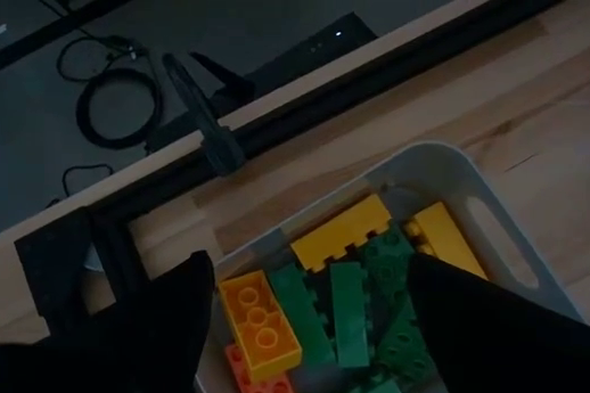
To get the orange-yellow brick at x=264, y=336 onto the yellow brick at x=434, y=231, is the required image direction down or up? up
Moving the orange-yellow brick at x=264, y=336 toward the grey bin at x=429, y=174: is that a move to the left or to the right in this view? right
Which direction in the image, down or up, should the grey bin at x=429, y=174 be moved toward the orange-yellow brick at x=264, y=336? down
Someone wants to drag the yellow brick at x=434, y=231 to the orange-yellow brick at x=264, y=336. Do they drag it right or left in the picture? left
